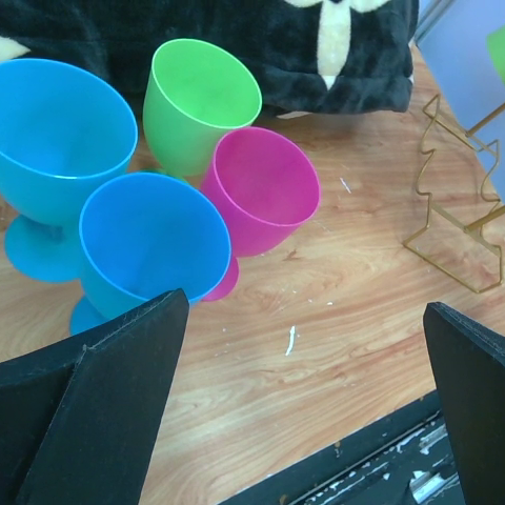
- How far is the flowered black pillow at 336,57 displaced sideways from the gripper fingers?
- right: 2 centimeters
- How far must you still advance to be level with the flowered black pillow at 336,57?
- 34 centimeters
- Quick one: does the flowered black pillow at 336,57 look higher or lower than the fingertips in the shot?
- higher
